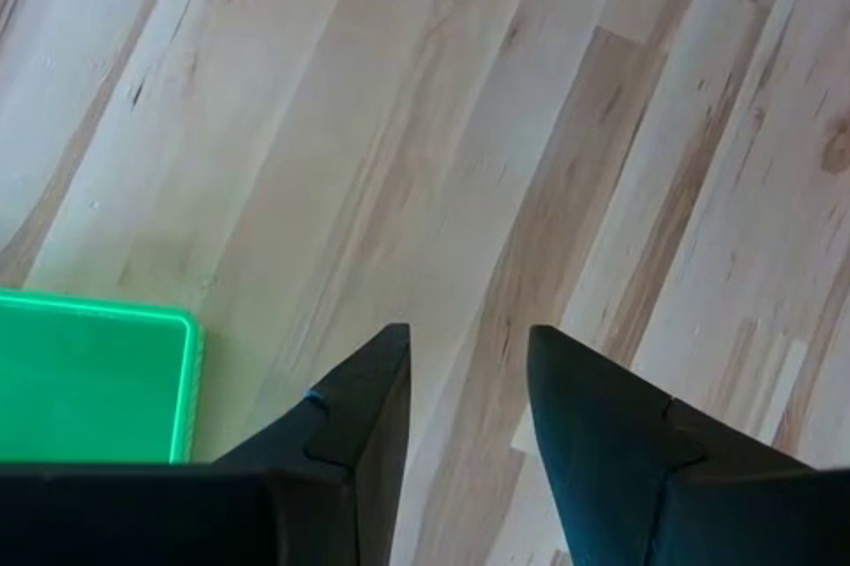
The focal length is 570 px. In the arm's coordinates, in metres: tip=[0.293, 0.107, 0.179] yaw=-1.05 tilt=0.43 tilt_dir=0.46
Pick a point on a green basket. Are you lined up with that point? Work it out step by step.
Green basket: pixel (13, 378)
Where the gripper would land: (436, 319)
Gap right in the image ≈ -0.219 m
Gap up in the image ≈ -0.030 m
Image right, in the arm's axes = (cos(yaw), sin(yaw)) = (cos(-1.05), sin(-1.05)) = (0.498, -0.867)
Image up, in the arm's axes = (-sin(yaw), cos(yaw)) = (0.867, 0.498)
Move = gap right · image right + gap up · image up = -0.219 · (0.498, -0.867) + (-0.030) · (0.867, 0.498) = (-0.135, 0.175) m
New position = tip + move = (0.293, 0.107) + (-0.135, 0.175) = (0.158, 0.282) m
Distance to move = √((-0.135)² + 0.175²) = 0.221 m
Lined up (within 0.02 m)? 0.221 ≥ 0.02, so no
